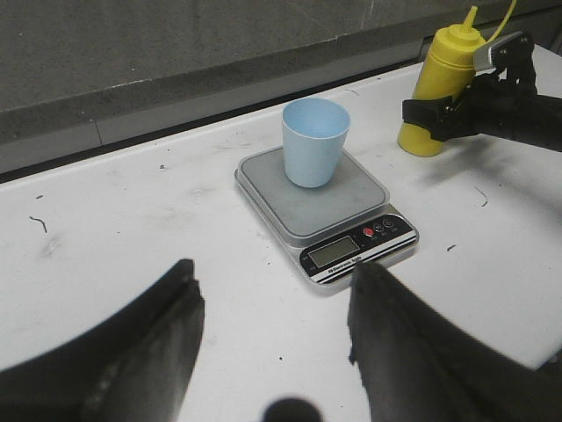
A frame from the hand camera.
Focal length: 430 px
| nearer the camera, the surface at [44, 211] or the surface at [160, 404] | surface at [160, 404] |
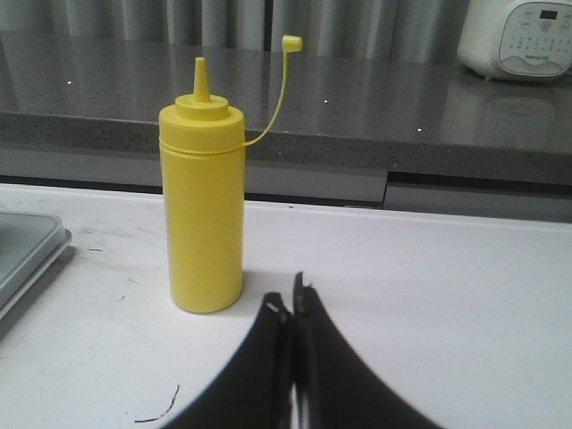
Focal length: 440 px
| nearer the camera, the surface at [533, 180] or the surface at [450, 40] | surface at [533, 180] |
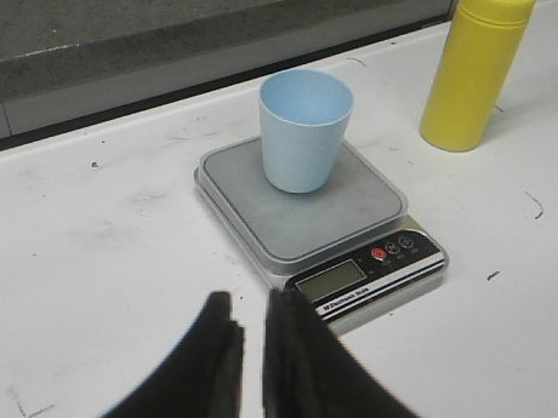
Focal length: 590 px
| nearer the camera, the surface at [66, 276] or the surface at [484, 110] | surface at [66, 276] |
